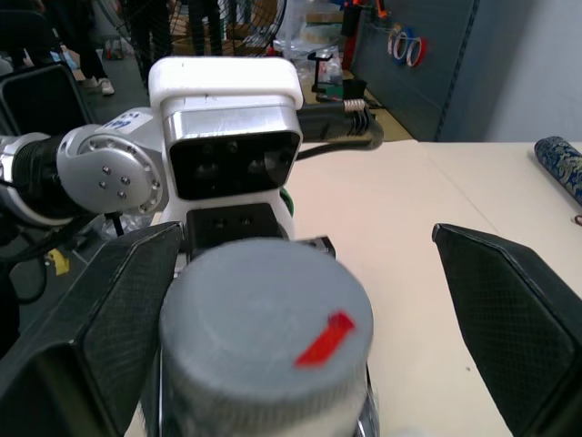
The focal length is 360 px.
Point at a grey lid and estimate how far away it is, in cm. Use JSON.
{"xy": [249, 305], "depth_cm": 7.4}
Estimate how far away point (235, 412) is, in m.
0.06
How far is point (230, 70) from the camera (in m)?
0.11
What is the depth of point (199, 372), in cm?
6.5
